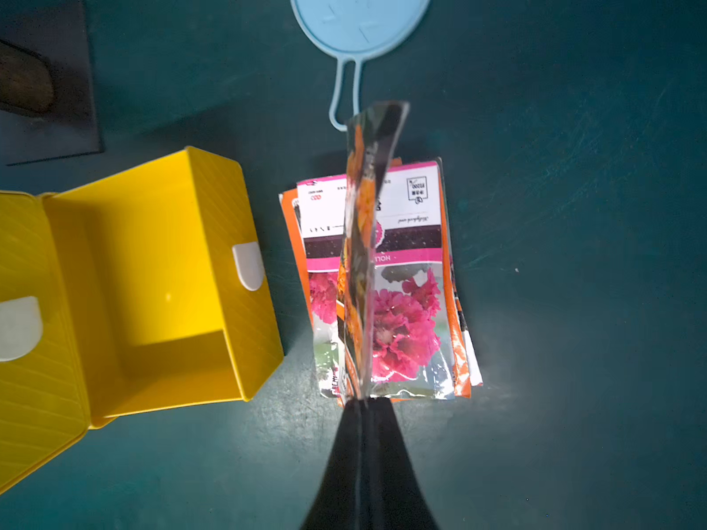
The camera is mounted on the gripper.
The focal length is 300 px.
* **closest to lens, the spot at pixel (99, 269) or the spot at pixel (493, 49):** The spot at pixel (493, 49)
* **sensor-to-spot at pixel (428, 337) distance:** 0.23 metres
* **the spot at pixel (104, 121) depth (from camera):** 0.31 metres
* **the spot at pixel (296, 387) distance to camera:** 0.29 metres
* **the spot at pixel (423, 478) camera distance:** 0.28 metres
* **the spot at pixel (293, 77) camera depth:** 0.26 metres
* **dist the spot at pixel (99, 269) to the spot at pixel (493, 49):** 0.43 metres
